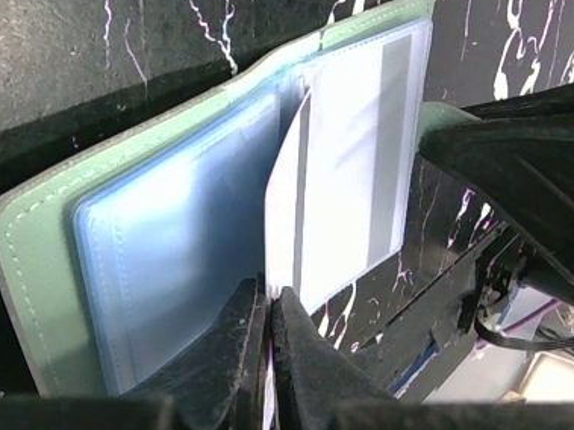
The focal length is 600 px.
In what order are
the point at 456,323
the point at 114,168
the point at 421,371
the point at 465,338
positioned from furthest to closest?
the point at 465,338 → the point at 456,323 → the point at 421,371 → the point at 114,168

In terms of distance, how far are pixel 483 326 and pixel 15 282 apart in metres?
0.356

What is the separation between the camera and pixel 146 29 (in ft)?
0.379

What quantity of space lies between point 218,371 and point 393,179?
13.1 cm

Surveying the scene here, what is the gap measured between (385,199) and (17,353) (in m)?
0.130

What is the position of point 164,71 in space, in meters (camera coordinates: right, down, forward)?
(-0.025, -0.030, 0.123)

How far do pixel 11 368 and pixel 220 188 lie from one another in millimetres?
59

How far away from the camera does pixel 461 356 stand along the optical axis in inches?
18.21

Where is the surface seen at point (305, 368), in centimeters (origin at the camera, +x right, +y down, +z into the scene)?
(0.3, 2.4, 9.2)

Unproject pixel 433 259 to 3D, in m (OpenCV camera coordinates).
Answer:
(0.078, 0.024, 0.316)

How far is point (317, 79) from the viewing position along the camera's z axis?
0.507ft

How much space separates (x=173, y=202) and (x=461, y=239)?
0.818ft

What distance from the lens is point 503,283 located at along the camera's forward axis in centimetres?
42.8

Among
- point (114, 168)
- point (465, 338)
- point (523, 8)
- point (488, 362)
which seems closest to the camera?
point (114, 168)

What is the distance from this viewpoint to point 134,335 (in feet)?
0.427

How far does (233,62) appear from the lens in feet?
0.454

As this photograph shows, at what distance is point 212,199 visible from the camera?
0.444ft

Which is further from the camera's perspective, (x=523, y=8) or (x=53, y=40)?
(x=523, y=8)

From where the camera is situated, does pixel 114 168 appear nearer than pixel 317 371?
No

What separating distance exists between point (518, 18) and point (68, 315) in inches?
9.51

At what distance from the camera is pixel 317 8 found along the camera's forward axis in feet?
0.508

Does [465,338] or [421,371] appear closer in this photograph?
[421,371]

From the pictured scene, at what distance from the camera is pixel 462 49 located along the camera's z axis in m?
0.237
